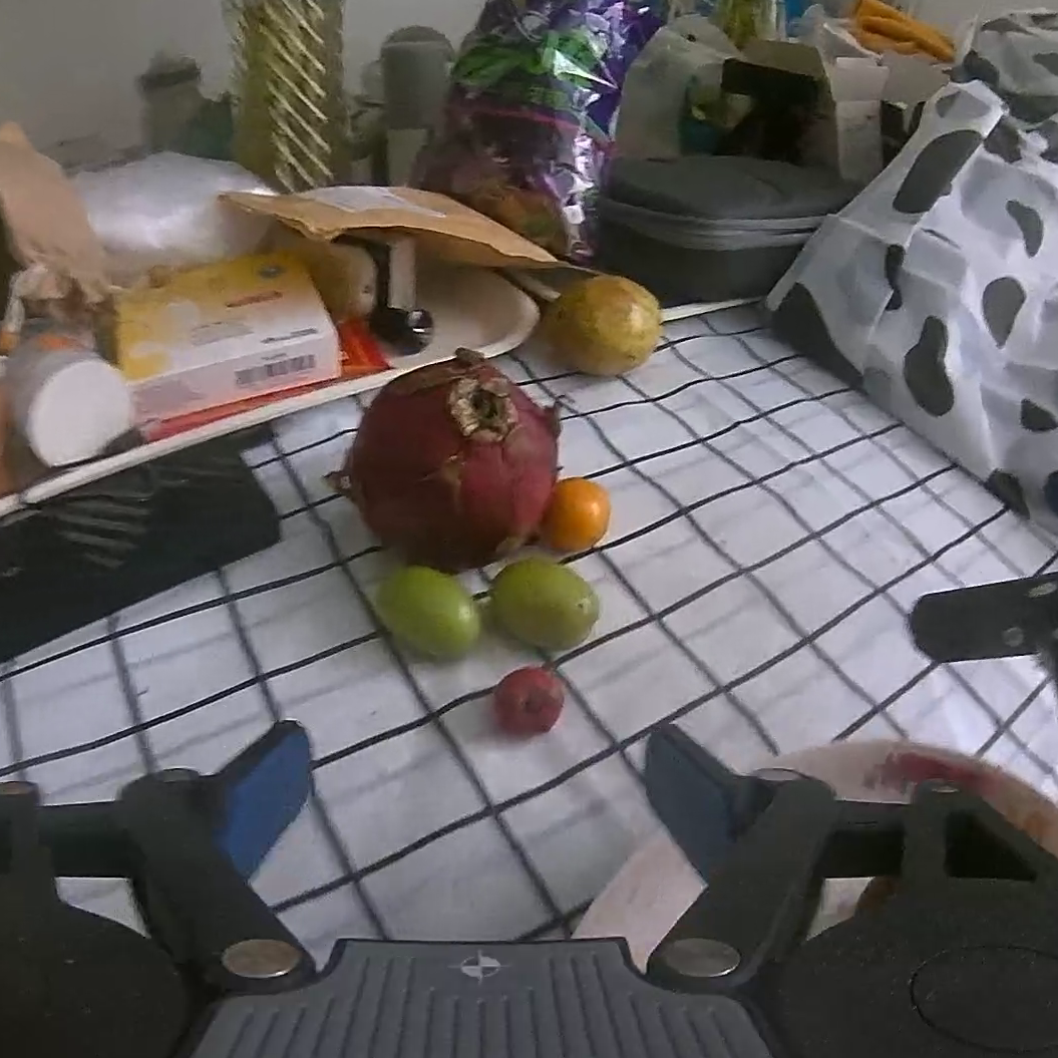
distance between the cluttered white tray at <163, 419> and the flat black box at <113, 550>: 8.4 cm.
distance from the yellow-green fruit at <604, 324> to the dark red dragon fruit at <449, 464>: 16.4 cm.
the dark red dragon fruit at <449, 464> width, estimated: 7.3 cm.
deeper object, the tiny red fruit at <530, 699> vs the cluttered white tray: The cluttered white tray.
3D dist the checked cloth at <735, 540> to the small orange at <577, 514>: 7.5 cm.
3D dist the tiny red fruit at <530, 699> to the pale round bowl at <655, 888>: 7.5 cm.
